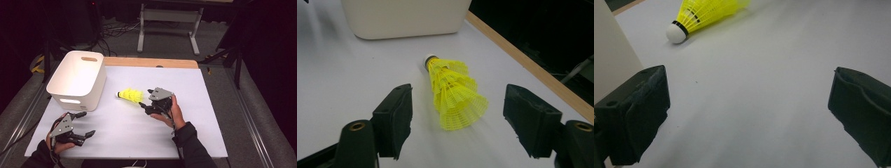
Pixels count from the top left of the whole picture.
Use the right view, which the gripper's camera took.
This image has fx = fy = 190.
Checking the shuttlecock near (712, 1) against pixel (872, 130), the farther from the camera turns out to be the shuttlecock near (712, 1).
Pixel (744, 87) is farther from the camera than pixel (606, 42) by 7.7 cm.
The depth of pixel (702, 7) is 26.0 cm.
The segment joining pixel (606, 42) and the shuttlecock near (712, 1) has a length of 18.2 cm.
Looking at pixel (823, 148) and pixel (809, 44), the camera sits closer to pixel (823, 148).
